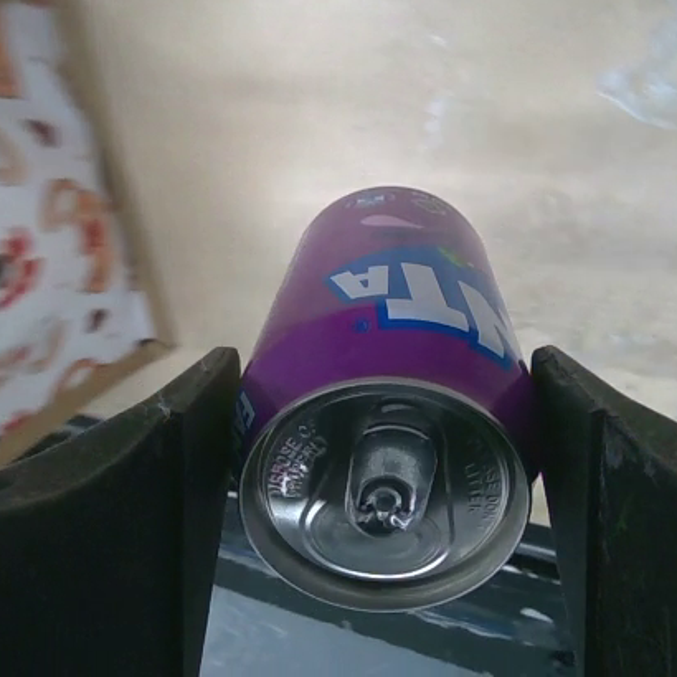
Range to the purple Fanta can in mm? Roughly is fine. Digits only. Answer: 113
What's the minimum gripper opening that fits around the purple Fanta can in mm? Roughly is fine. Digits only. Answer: 56
